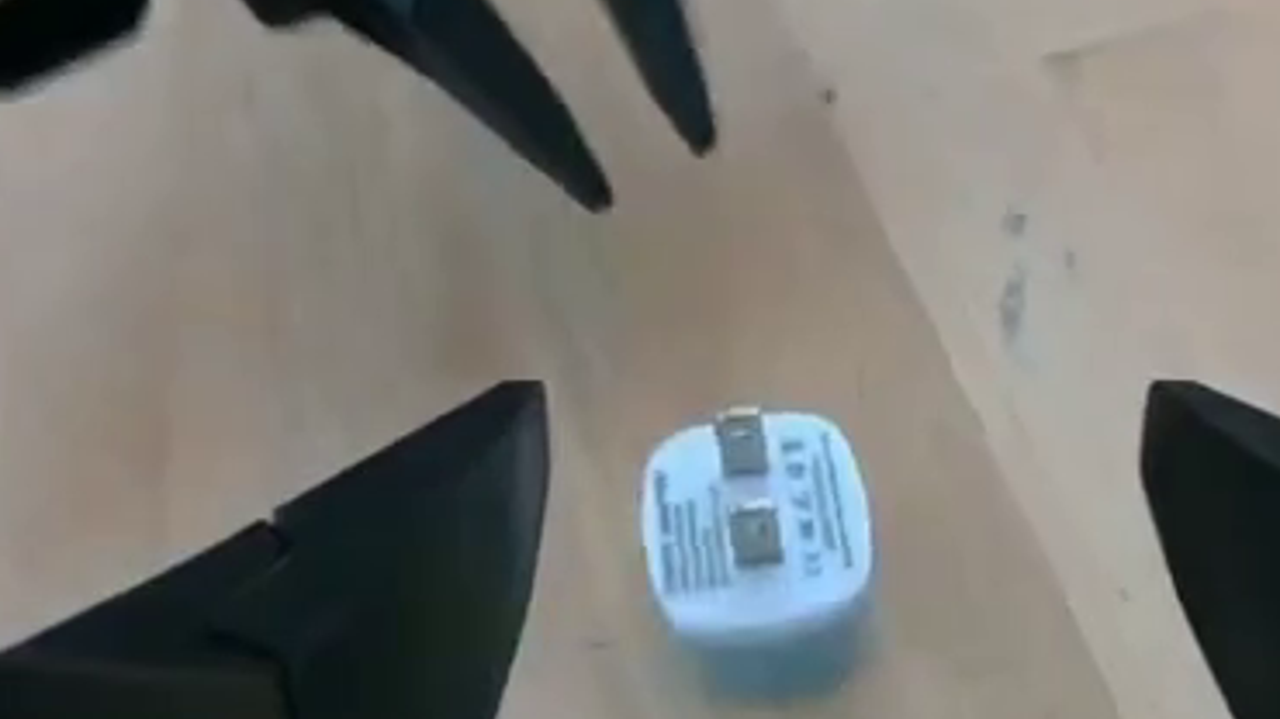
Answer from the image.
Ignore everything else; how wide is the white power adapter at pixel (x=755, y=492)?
1.1 inches
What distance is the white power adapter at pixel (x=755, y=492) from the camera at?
5.8 inches
